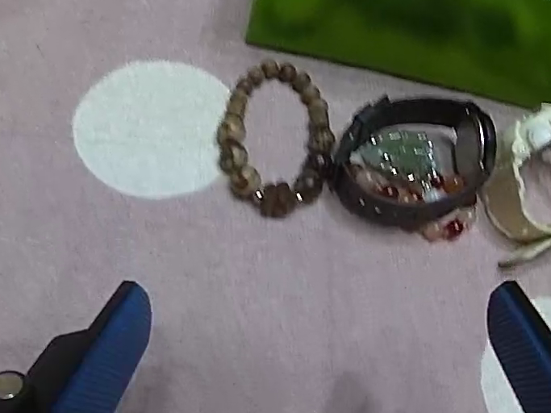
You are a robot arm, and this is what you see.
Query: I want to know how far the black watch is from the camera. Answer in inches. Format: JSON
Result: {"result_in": 8.3}
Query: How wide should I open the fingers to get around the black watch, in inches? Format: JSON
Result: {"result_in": 2.5}
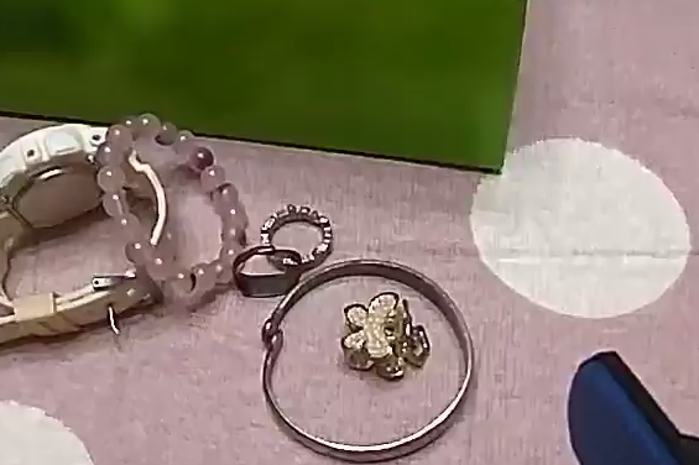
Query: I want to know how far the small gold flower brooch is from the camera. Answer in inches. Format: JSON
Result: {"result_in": 7.7}
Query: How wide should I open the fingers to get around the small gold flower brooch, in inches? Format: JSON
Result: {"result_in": 0.9}
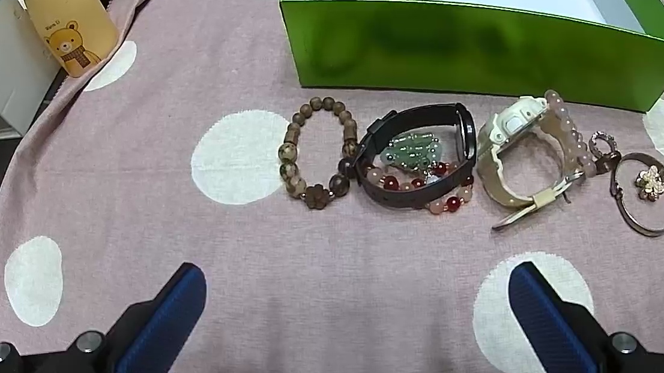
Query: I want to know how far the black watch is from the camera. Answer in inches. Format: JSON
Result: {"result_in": 8.4}
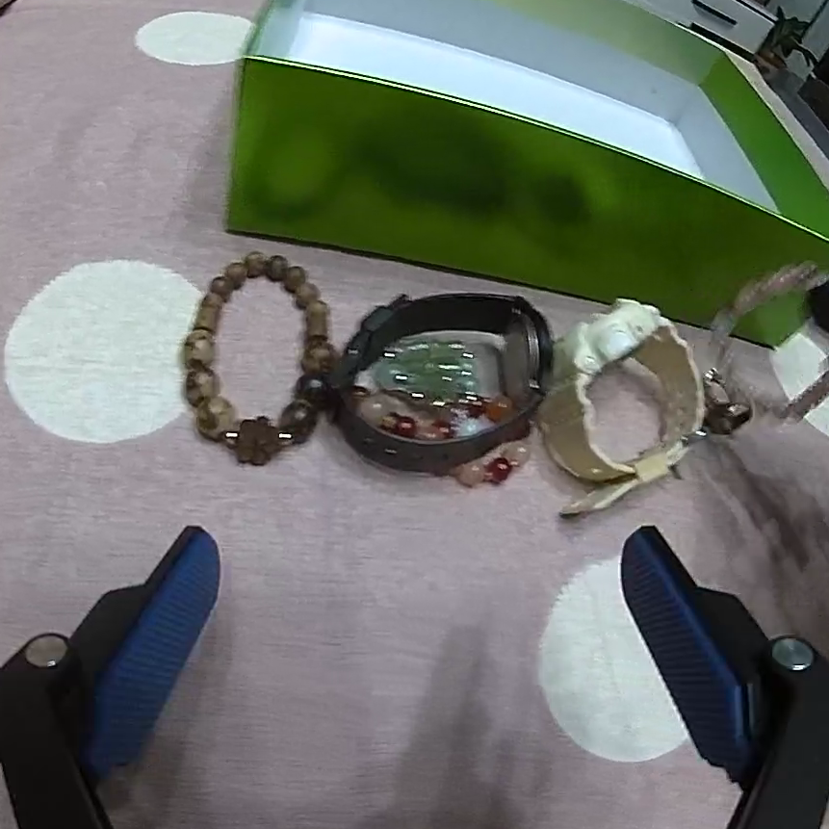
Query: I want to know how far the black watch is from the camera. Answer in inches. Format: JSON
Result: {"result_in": 7.6}
